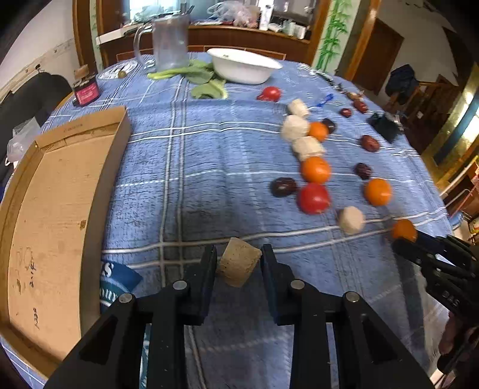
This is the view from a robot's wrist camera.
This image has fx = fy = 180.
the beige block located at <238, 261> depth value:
10 centimetres.
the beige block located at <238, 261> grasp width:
2 centimetres.
